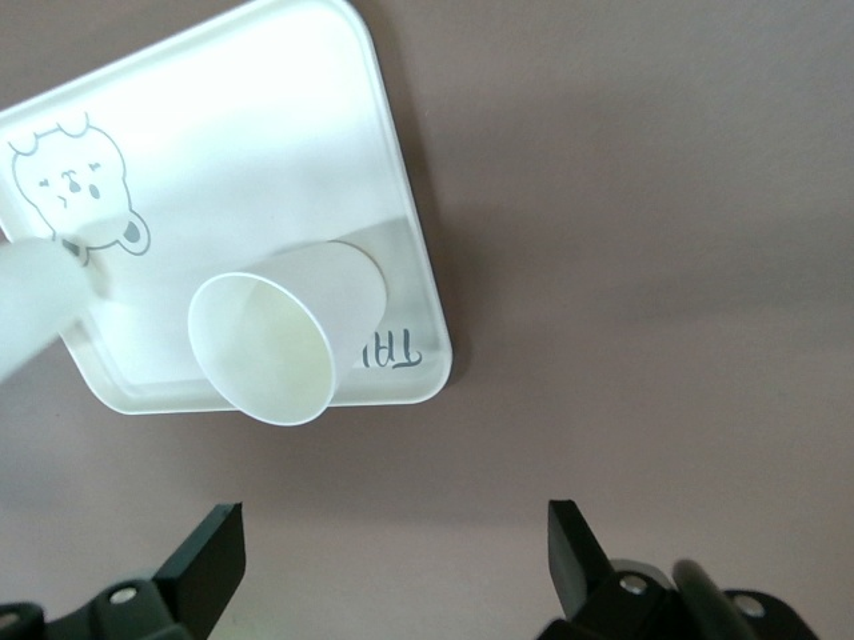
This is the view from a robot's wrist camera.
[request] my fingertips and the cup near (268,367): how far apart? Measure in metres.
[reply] About 0.134 metres.
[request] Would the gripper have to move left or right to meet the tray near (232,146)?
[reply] Left.
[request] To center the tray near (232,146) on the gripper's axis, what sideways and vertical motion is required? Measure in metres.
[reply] Left: 0.099 metres and up: 0.144 metres.
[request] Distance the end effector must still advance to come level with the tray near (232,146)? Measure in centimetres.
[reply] About 14.5 centimetres.
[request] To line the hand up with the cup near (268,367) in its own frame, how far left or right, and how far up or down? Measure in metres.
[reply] Left: 0.073 metres and up: 0.024 metres.
